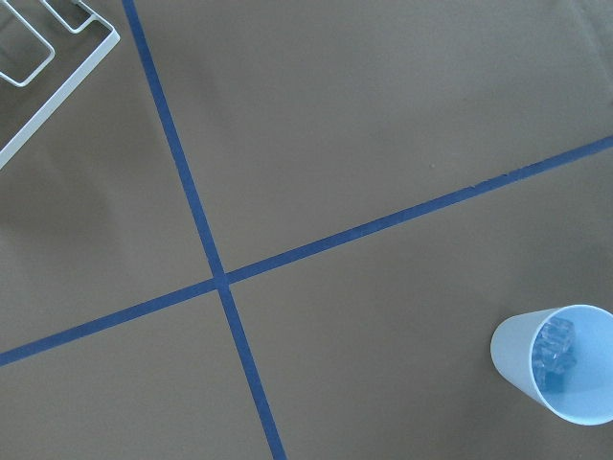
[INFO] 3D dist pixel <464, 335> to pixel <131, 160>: 32.1 cm
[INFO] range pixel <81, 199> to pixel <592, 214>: 44.5 cm
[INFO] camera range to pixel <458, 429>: 36.6 cm
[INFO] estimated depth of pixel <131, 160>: 38.5 cm
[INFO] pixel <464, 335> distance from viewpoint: 37.6 cm
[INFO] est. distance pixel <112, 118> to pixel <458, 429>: 39.5 cm
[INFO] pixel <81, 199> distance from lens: 38.0 cm
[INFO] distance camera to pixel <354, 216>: 38.6 cm
